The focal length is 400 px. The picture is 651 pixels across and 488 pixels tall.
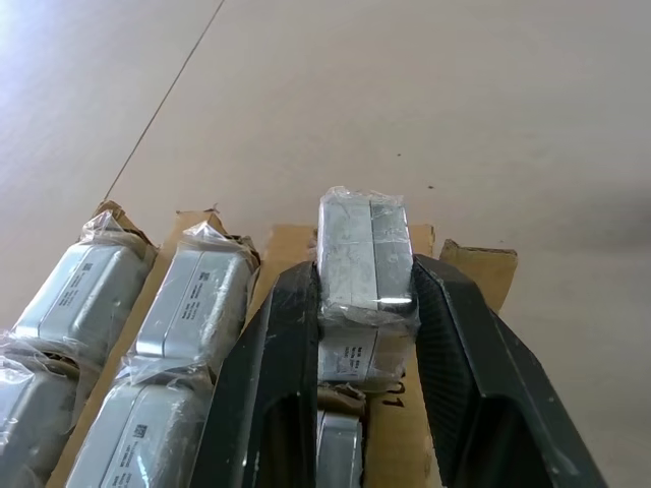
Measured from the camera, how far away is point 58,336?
127 mm

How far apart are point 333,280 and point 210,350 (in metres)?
0.052

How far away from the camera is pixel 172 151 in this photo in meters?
0.256

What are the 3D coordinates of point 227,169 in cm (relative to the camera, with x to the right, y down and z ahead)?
(-6.0, -4.7, 23.9)

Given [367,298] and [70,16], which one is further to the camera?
[70,16]

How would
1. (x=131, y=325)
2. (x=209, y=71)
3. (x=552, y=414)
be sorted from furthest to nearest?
1. (x=209, y=71)
2. (x=131, y=325)
3. (x=552, y=414)

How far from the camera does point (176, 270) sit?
135 mm

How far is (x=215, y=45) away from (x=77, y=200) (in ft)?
0.569

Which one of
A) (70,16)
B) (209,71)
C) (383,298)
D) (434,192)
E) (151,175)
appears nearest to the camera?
(383,298)

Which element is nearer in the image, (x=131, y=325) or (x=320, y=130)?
(x=131, y=325)

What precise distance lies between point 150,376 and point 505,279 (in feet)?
0.357

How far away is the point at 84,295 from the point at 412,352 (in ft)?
0.365

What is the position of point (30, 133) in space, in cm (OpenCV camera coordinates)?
(-21.6, -8.3, 28.8)

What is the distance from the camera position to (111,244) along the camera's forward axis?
0.149m

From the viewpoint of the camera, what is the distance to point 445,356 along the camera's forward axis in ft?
0.224

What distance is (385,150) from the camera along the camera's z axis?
230 millimetres

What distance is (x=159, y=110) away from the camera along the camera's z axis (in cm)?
28.5

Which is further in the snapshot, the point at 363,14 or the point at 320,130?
the point at 363,14

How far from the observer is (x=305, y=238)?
0.497 ft

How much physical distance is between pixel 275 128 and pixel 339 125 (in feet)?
0.134

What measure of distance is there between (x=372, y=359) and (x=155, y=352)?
0.066 metres

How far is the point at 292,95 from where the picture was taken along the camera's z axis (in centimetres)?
27.3

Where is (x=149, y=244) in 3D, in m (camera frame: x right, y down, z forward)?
(-0.069, -0.001, 0.155)
